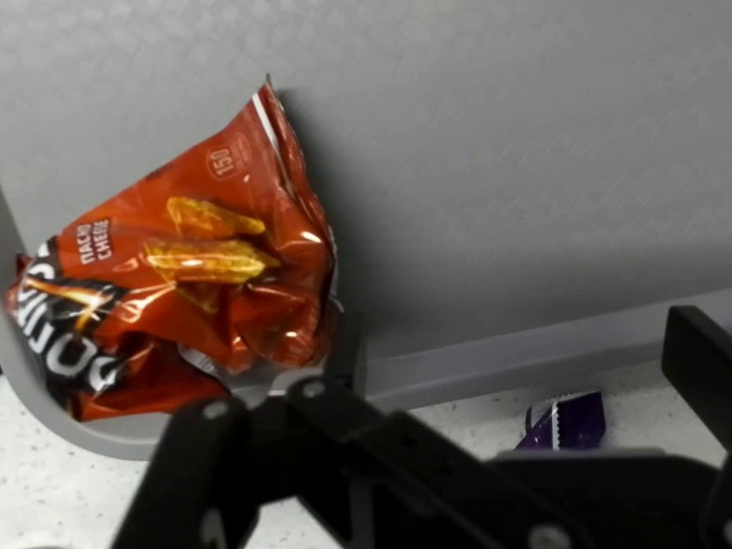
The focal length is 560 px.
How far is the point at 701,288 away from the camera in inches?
9.90

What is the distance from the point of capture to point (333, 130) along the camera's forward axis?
23.8cm

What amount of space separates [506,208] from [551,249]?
0.03 m

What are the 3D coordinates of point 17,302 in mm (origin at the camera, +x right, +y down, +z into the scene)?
(-122, 10, 208)

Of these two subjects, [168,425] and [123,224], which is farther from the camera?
[123,224]

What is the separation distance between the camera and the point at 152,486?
89 mm

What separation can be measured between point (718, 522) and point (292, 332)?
14.8 cm

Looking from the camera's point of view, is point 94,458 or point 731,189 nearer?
point 731,189

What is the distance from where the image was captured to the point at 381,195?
24.4cm

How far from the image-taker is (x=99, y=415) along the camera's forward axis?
0.649ft

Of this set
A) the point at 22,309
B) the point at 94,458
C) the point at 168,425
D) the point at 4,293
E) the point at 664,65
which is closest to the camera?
the point at 168,425

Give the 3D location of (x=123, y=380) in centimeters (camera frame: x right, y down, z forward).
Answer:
(-8.3, 3.6, 20.0)

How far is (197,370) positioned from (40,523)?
163 mm

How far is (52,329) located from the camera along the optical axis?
7.45 inches

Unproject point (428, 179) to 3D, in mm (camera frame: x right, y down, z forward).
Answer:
(27, -42, 242)

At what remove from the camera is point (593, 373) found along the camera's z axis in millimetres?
248

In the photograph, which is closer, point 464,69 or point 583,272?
point 464,69

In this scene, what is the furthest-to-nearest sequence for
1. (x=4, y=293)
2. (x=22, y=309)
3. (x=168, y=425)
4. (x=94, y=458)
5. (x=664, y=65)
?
(x=94, y=458)
(x=4, y=293)
(x=664, y=65)
(x=22, y=309)
(x=168, y=425)

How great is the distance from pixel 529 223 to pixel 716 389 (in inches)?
5.11

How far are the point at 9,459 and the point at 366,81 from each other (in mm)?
252

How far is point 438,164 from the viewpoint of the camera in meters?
0.24

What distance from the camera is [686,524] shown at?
0.07 metres

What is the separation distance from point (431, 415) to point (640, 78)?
0.18 m
